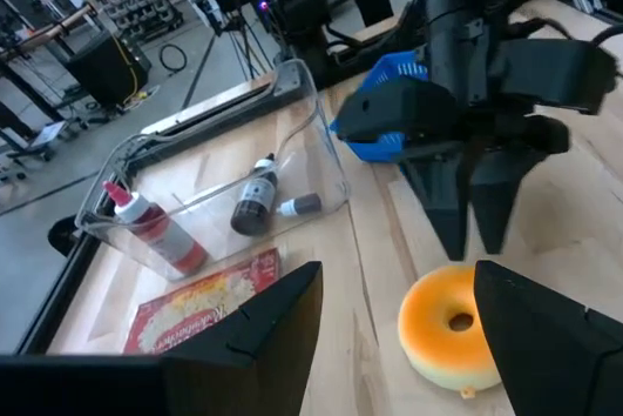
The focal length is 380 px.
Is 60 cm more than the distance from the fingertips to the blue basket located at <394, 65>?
Yes
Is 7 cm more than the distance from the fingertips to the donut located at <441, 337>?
No
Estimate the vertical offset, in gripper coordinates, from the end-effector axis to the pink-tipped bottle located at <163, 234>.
Down by 9.0 cm
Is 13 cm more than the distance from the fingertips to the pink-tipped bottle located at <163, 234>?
No
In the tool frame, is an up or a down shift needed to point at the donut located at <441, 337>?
Down
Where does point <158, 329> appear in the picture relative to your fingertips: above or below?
Below
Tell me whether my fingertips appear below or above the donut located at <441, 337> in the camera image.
Above
